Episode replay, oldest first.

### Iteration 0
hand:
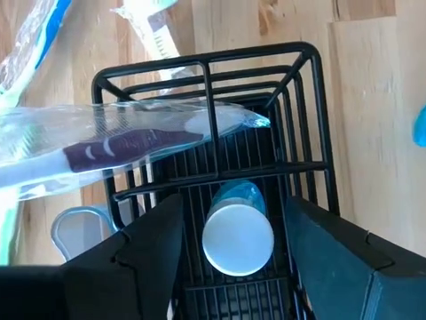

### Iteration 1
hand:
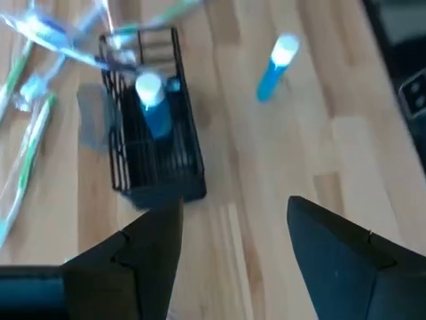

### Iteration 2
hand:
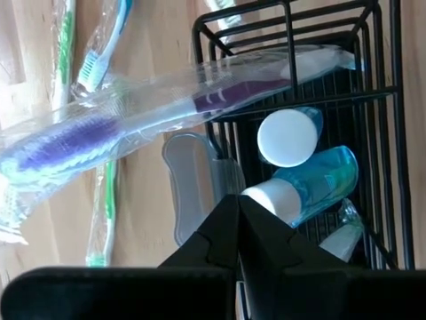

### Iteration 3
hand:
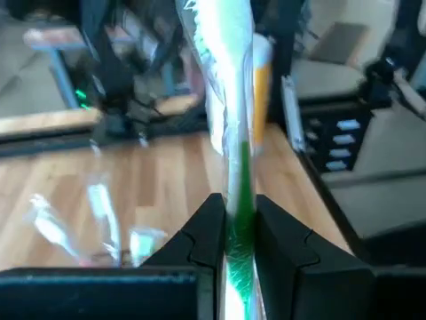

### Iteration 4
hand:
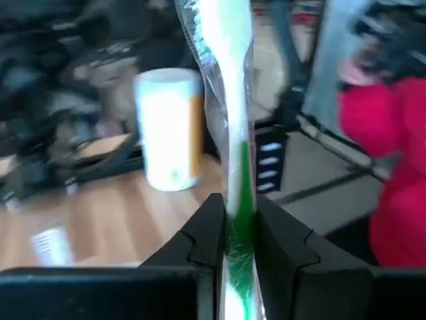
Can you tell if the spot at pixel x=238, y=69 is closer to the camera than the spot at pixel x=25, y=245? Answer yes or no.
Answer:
Yes.
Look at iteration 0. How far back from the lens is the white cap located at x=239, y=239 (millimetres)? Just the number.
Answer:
78
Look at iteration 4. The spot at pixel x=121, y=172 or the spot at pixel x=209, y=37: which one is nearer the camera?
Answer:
spot at pixel x=209, y=37
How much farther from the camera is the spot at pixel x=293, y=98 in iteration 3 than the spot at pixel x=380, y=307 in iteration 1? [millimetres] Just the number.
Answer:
539
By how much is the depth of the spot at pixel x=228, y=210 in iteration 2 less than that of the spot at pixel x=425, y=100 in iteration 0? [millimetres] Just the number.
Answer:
94
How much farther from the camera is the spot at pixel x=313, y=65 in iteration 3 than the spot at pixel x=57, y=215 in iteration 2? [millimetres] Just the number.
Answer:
2624
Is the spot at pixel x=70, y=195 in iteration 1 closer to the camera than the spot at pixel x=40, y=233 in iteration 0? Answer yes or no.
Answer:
No.
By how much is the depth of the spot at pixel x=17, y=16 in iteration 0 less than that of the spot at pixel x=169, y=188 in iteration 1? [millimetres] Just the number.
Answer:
101
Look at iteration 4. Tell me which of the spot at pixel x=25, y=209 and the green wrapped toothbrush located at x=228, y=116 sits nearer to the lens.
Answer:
green wrapped toothbrush located at x=228, y=116
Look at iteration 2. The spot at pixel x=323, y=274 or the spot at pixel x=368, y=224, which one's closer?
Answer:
spot at pixel x=323, y=274
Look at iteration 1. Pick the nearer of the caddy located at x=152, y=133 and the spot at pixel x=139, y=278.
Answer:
spot at pixel x=139, y=278
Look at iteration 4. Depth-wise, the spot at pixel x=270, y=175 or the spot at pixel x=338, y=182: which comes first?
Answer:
spot at pixel x=270, y=175
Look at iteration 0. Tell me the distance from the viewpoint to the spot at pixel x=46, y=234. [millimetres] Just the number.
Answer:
196
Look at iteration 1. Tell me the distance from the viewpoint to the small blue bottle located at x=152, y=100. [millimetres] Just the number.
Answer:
256
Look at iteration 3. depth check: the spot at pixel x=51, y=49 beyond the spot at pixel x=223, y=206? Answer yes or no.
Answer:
Yes.
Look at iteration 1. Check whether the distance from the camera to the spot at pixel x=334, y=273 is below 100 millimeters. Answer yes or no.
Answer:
Yes.
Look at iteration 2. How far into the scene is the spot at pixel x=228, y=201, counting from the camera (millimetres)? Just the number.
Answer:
97
